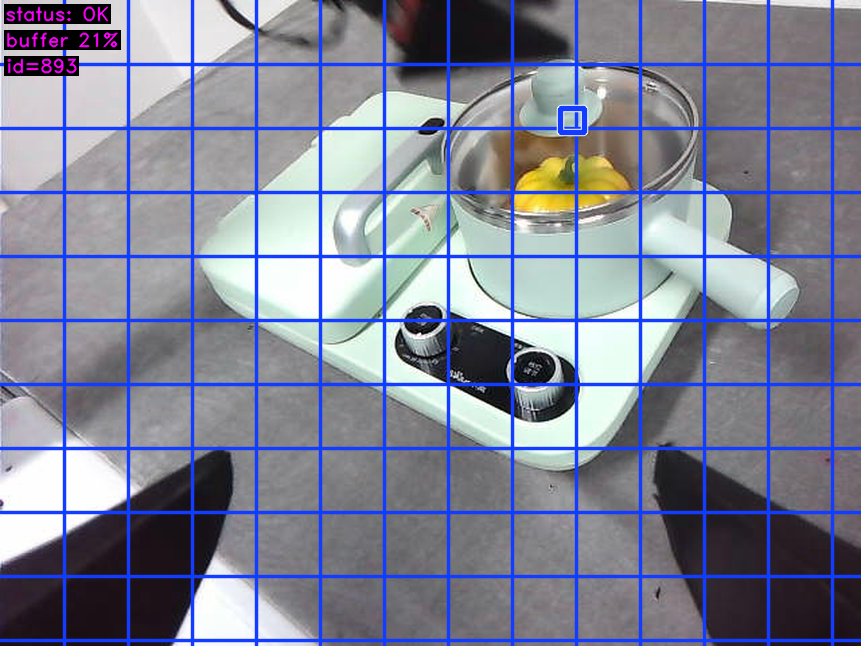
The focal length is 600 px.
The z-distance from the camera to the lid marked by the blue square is three hundred fifty-nine millimetres.
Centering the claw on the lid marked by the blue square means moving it seventy-seven millimetres right and fifty-three millimetres up.
